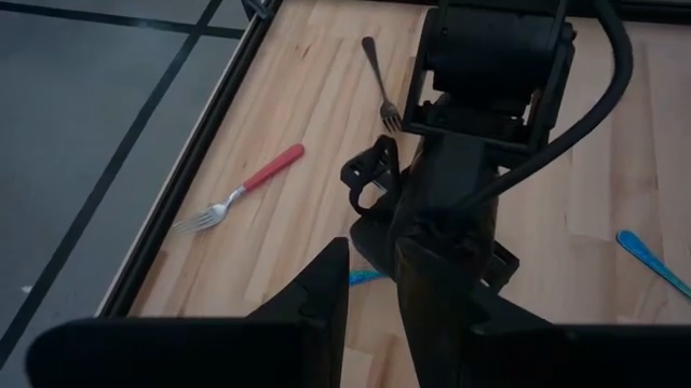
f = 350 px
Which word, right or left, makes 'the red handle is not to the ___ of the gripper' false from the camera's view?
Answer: left
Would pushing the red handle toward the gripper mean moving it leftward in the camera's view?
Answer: no
